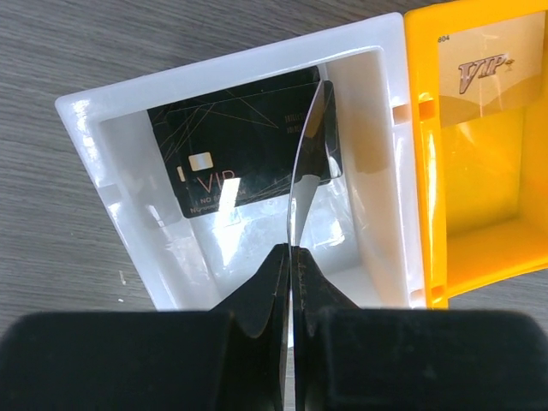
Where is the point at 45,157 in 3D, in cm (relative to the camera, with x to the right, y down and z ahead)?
(-12.2, -2.6, 20.5)

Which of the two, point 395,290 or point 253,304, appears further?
point 395,290

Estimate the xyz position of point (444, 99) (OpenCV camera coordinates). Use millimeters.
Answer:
(95, -59, 199)

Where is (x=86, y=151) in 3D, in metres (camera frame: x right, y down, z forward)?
(-0.063, -0.018, 0.128)

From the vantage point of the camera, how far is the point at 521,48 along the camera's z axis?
19.2 centimetres

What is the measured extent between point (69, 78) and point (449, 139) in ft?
0.710

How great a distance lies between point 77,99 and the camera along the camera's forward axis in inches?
4.80

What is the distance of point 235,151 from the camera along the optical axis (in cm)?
19.6

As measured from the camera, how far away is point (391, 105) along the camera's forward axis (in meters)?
0.136

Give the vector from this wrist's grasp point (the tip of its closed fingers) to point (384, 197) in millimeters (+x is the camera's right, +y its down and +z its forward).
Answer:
(45, -22, 17)

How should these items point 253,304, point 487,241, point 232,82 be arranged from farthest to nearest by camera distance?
point 487,241 → point 232,82 → point 253,304

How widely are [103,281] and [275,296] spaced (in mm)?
187

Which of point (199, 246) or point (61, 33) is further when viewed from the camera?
point (199, 246)

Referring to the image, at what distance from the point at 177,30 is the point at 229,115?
49 mm

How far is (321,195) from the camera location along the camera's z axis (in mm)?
232

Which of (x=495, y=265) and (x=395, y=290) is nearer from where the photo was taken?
(x=395, y=290)

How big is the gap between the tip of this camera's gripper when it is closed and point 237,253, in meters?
0.097

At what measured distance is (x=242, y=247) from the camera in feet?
0.786

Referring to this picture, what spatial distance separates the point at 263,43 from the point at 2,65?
0.127 m

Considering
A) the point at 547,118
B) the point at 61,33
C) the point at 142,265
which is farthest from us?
the point at 547,118

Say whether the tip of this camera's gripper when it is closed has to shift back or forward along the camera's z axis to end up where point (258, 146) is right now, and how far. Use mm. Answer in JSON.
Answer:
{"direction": "forward", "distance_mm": 47}

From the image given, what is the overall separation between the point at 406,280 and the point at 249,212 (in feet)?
0.333

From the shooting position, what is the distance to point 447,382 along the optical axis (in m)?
0.029

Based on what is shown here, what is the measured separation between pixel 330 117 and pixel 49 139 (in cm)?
15.1

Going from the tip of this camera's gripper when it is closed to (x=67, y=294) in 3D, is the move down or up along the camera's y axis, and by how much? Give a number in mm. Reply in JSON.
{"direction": "down", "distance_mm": 38}

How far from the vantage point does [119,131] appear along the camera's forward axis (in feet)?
0.461

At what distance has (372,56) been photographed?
134 millimetres
